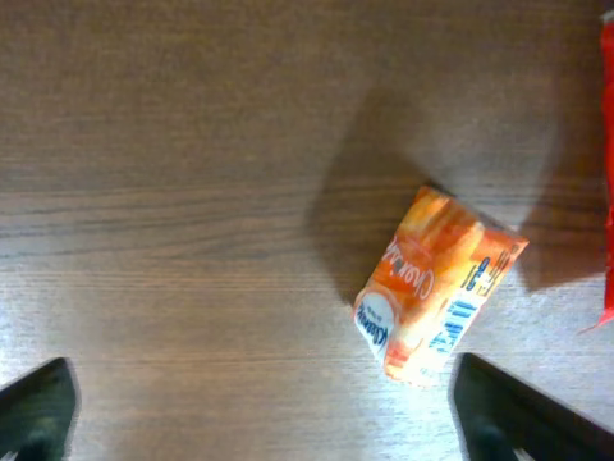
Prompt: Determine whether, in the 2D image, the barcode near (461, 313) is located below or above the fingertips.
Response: above

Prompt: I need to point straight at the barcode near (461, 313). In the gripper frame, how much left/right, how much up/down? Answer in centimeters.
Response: 7.7 cm right, then 2.8 cm down

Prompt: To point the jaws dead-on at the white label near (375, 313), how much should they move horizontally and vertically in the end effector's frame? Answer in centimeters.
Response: 5.1 cm right, then 4.6 cm down

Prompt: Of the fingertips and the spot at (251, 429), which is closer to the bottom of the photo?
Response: the spot at (251, 429)

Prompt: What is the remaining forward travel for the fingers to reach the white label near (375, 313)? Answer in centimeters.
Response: approx. 8.5 cm

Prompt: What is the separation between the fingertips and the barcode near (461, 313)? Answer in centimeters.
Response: approx. 10.2 cm

